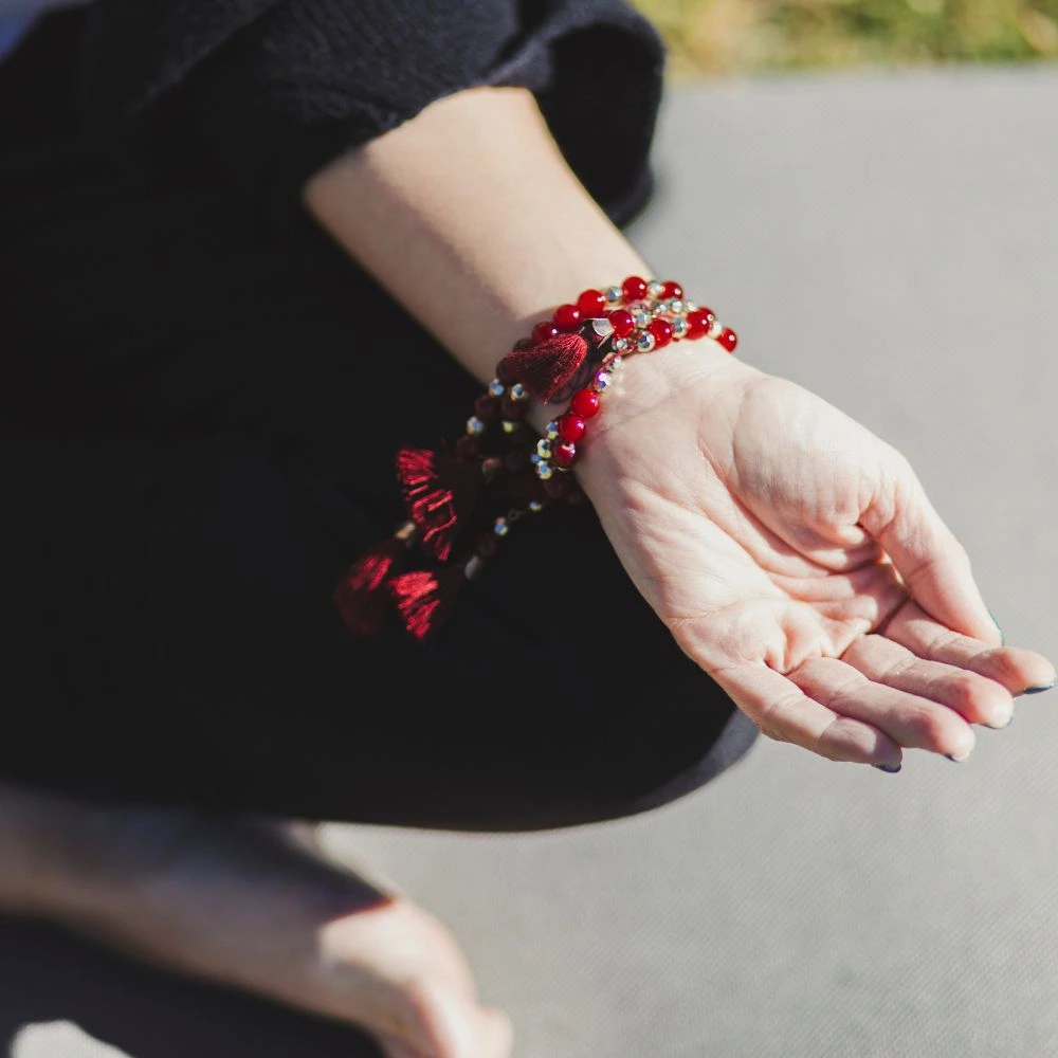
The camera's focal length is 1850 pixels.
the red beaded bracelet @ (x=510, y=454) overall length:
154 mm
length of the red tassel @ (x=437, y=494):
36 mm
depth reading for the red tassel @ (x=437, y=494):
608 mm
